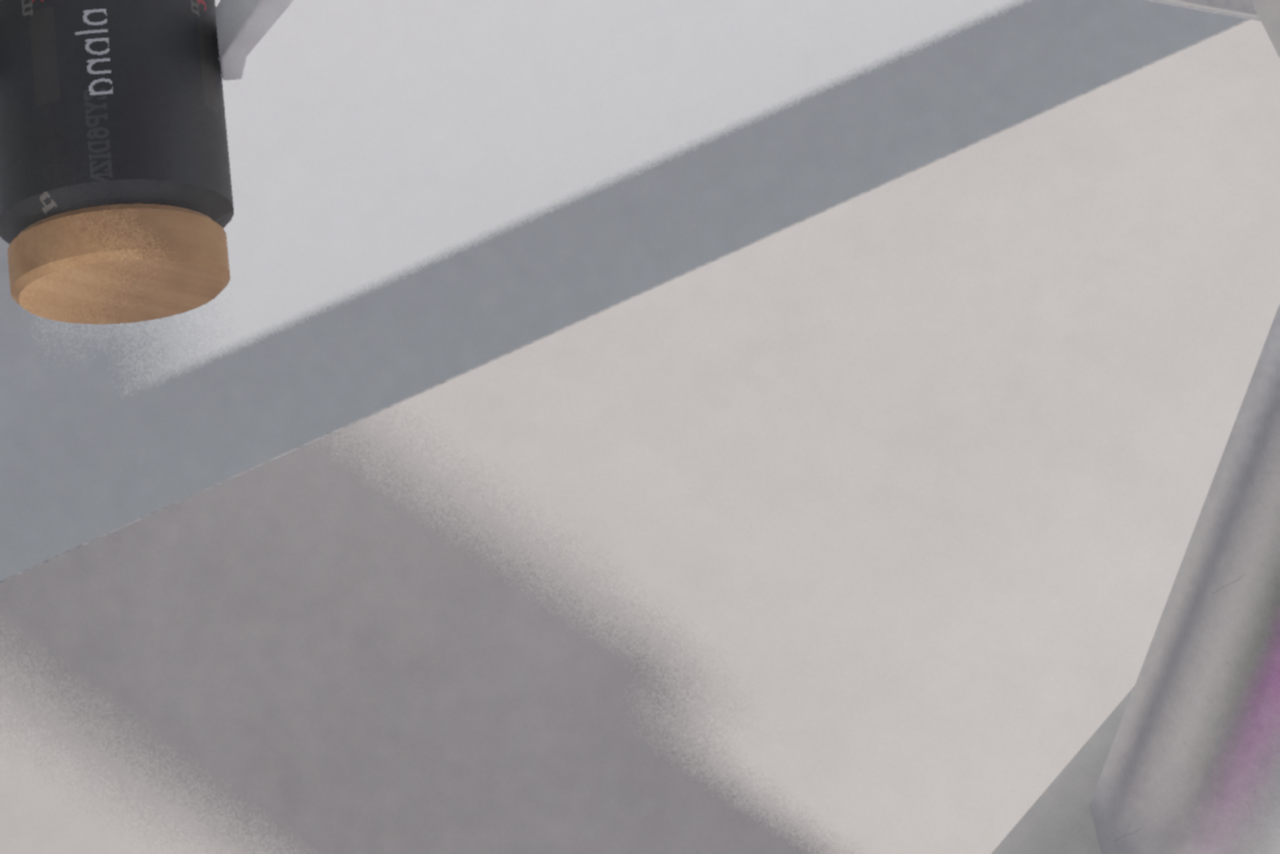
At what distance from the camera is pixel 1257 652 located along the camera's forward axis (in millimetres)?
803

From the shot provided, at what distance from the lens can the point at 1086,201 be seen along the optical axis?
1.333 metres

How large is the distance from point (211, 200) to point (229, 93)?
8.71 inches

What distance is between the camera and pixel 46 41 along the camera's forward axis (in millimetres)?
1034

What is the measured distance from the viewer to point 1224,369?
4.251 feet

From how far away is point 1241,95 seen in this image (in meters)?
1.359

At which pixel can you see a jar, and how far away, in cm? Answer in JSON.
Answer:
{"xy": [113, 158], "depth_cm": 102.4}

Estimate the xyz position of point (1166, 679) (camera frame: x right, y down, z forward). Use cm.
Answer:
(11.2, 5.4, 85.3)

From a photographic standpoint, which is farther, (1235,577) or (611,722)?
(611,722)

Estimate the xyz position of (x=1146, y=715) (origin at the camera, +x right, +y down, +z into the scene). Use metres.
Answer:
(0.110, 0.063, 0.873)

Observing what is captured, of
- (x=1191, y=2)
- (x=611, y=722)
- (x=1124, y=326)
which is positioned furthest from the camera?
(x=1124, y=326)

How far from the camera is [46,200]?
1.026 metres

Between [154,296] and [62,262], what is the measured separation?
3.7cm

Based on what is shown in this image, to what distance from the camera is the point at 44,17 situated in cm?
103.6

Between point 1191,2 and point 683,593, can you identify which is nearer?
point 1191,2

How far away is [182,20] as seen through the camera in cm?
104.5

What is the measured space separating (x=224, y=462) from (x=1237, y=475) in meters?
0.678

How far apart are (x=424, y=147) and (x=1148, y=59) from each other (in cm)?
33.4
